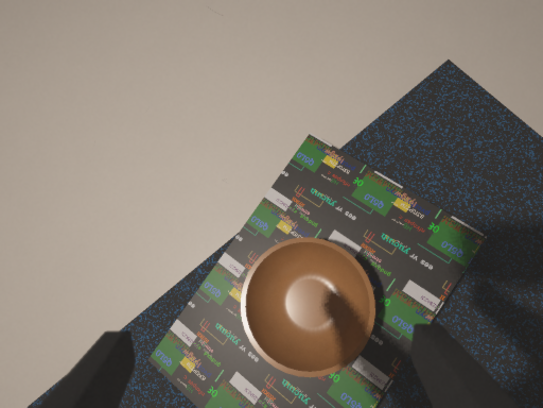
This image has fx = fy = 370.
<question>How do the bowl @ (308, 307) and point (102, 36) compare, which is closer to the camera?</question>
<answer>bowl @ (308, 307)</answer>
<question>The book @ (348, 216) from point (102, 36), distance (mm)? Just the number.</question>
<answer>302</answer>
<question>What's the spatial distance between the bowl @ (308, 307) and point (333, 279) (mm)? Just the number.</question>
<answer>24</answer>
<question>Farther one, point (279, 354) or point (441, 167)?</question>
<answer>point (441, 167)</answer>
